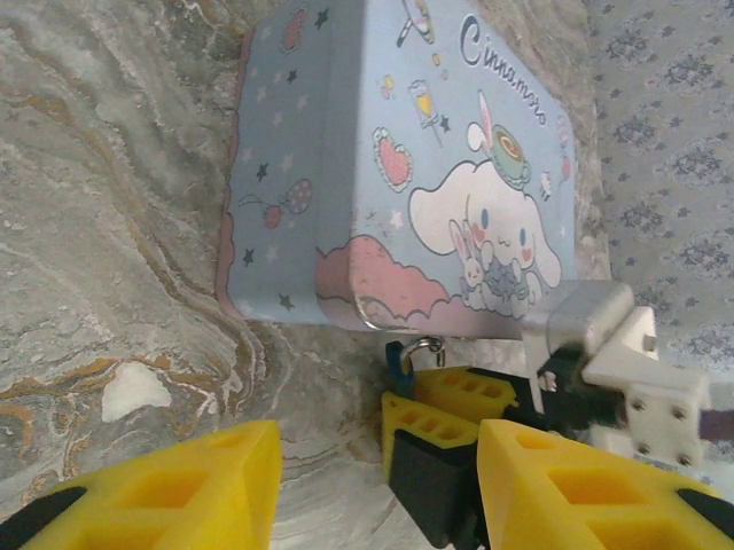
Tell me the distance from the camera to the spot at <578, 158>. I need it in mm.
508 mm.
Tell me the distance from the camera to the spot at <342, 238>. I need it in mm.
124 mm.
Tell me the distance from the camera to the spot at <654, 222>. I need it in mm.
594 mm.
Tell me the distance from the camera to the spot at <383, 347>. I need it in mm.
239 mm.
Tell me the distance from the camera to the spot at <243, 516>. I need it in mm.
70 mm.
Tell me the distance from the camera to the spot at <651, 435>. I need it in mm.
136 mm.
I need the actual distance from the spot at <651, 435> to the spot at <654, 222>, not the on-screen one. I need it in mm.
555 mm.
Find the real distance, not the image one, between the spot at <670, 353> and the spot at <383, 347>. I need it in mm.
529 mm.
